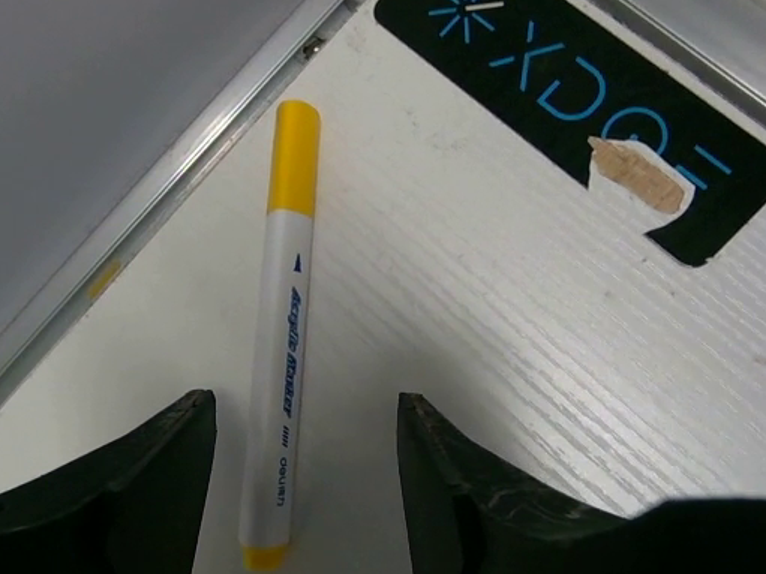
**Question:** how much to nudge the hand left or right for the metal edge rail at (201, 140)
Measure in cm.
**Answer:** Left: 3.7cm.

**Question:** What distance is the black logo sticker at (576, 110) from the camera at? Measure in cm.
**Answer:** 15.2cm.

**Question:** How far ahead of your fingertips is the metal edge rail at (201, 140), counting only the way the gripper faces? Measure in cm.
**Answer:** 9.6cm.

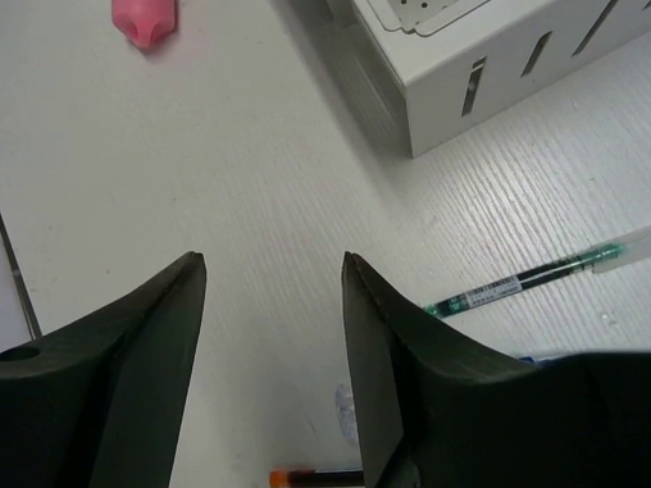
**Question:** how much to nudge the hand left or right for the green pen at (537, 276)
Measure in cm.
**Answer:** Right: 14.1cm.

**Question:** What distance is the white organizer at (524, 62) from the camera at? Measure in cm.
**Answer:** 22.4cm.

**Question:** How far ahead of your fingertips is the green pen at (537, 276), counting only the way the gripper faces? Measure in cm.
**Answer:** 6.6cm.

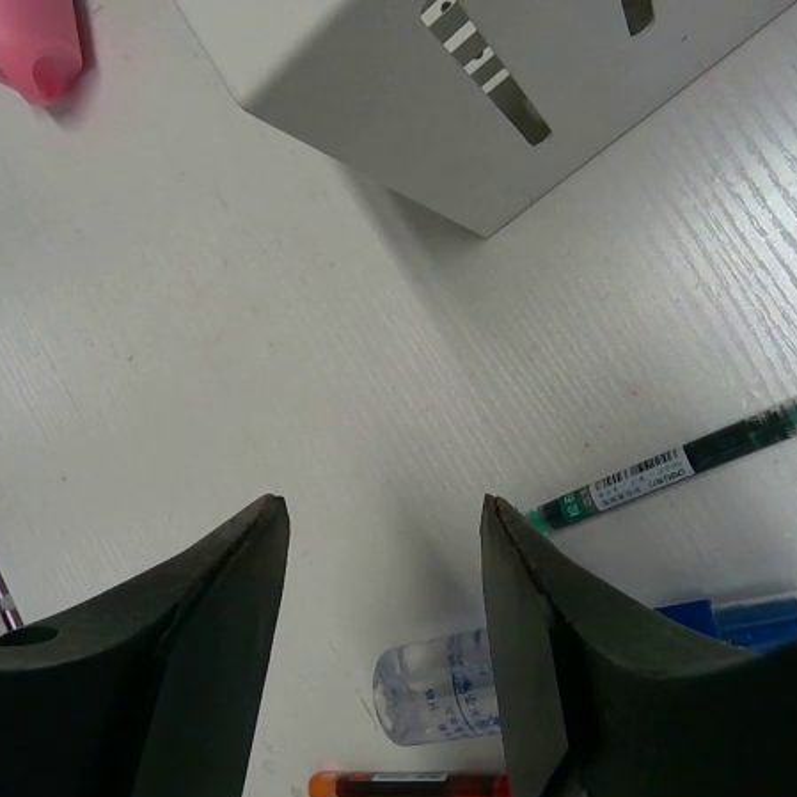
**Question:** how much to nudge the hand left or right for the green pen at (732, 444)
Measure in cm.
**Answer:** Right: 9.6cm.

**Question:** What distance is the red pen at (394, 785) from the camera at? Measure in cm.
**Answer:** 24.9cm.

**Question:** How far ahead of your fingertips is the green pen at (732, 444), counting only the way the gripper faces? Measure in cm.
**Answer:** 4.1cm.

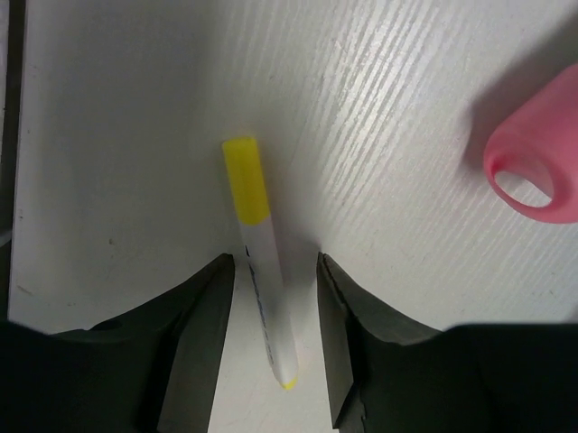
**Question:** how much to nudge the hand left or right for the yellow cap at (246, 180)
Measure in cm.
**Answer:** Left: 0.9cm.

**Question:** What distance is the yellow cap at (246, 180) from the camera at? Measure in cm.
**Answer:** 12.7cm.

